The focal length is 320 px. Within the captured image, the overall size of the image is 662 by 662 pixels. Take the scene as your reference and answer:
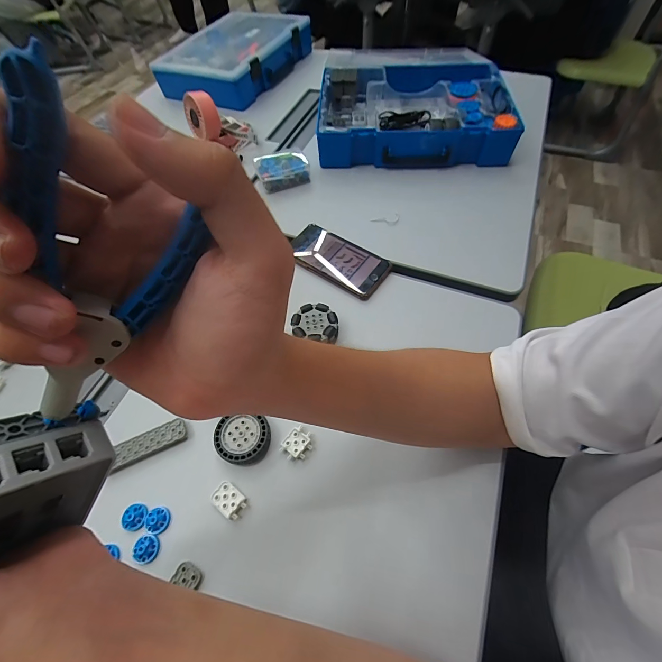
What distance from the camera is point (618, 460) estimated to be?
270 mm

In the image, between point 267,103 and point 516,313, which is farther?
point 267,103

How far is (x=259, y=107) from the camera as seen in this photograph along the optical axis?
2.569 feet

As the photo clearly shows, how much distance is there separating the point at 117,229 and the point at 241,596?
1.084ft

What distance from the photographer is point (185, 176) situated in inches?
3.92

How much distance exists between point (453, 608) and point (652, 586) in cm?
15.2

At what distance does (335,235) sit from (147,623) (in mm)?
482

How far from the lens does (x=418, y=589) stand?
0.989 ft

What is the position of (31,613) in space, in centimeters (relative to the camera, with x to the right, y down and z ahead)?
(-11.5, 10.8, 12.4)

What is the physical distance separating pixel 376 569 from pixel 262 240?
335mm

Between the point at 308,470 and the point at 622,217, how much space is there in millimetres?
1668

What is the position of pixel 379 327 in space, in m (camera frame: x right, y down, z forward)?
(0.070, -0.005, 0.459)

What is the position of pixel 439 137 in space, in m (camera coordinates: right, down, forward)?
(0.189, -0.336, 0.561)

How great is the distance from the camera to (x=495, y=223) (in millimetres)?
571

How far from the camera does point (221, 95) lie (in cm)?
77.1

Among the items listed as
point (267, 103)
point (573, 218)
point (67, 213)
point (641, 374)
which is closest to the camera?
point (67, 213)

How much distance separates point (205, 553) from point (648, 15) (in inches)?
116.11

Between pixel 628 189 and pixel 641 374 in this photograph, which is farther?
pixel 628 189

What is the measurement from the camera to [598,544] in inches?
10.49

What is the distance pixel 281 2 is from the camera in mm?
1605

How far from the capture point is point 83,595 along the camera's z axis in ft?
0.459

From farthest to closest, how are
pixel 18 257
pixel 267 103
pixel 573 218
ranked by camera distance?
pixel 573 218, pixel 267 103, pixel 18 257
